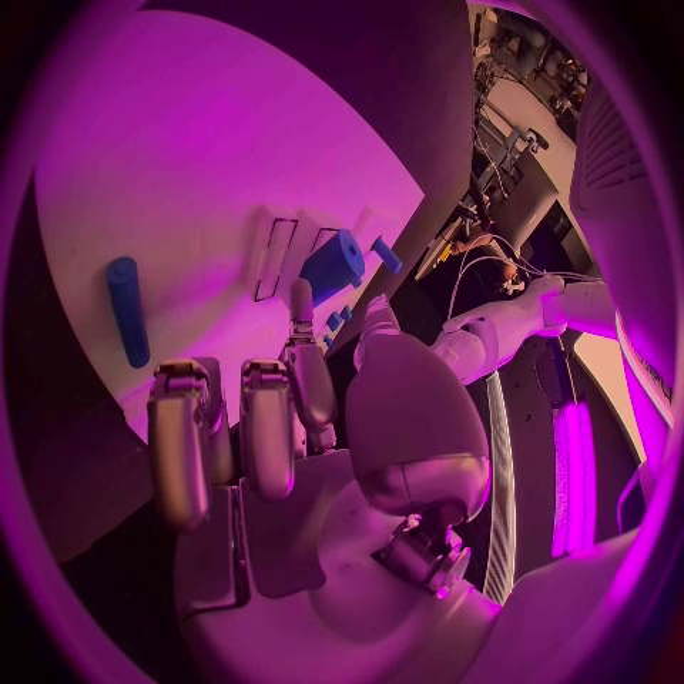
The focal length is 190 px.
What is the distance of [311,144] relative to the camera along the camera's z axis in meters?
0.087

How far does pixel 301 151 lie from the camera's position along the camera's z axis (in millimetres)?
87

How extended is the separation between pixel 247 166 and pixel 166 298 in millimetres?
71

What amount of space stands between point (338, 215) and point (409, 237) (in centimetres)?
27.8

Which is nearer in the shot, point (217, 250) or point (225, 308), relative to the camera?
point (217, 250)

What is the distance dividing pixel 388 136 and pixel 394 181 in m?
0.058

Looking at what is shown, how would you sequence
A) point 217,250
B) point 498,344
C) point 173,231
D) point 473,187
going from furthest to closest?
point 473,187 → point 498,344 → point 217,250 → point 173,231

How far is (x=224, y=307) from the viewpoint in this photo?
12.4 centimetres

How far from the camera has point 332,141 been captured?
9.5 centimetres

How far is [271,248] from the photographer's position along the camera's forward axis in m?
0.108

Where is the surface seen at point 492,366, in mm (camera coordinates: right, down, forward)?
(292, 39, 291)

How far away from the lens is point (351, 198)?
0.148 meters

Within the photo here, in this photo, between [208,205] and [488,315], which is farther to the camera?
[488,315]

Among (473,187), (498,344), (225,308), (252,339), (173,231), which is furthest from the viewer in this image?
(473,187)

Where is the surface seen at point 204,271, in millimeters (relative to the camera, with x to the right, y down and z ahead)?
(-76, -32, 92)

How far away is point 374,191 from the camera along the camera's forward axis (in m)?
0.162

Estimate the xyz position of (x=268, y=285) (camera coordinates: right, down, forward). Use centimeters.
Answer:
(-4.9, -3.2, 13.1)

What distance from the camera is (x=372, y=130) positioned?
107 millimetres

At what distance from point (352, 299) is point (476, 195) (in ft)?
2.225

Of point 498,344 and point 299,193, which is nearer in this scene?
point 299,193

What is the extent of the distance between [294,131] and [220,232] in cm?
5.8

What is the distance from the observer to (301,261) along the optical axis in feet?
0.434

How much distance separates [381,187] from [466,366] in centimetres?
26.9
